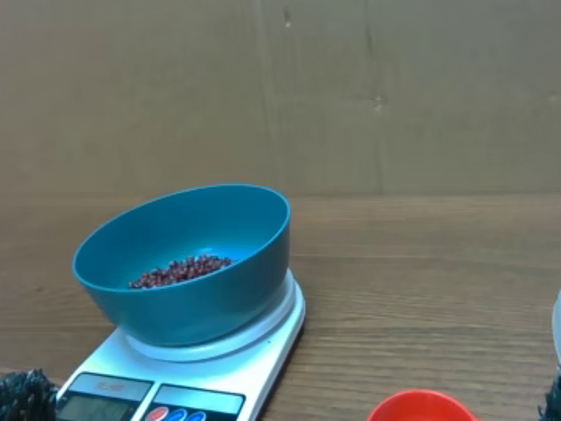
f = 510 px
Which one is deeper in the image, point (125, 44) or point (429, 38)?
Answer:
point (125, 44)
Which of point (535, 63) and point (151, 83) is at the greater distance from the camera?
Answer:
point (151, 83)
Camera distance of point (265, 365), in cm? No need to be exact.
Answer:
about 36 cm
